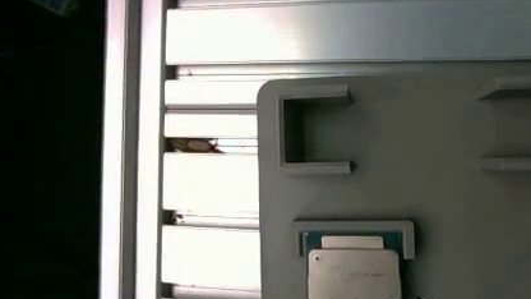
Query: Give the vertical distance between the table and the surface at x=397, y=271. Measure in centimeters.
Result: 1.8 centimetres
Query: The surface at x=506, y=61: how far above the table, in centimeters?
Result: 0.0 centimetres
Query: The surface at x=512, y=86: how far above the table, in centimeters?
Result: 3.4 centimetres
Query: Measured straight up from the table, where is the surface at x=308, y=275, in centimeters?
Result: 1.7 centimetres
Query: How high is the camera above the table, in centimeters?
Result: 25.8 centimetres
